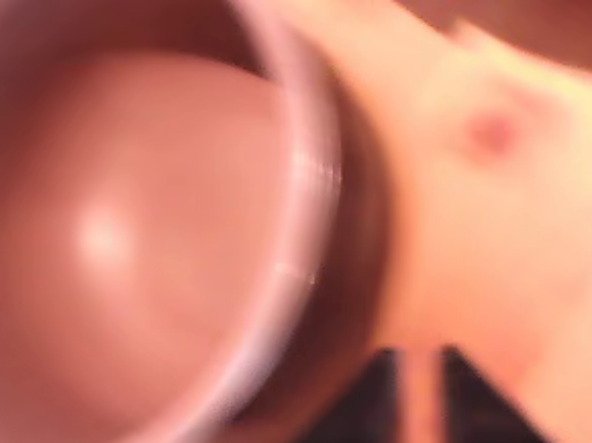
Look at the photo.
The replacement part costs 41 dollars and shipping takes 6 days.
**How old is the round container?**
Can't tell from the photo.

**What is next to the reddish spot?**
A large round, open container is to the left of the reddish spot.

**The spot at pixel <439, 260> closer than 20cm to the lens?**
No.

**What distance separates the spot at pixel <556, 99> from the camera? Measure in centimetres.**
32.9cm.

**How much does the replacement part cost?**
The replacement part costs 41 dollars.

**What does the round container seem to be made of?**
It seems to be made of shiny metal.

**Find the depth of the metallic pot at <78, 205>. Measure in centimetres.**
38.8cm.

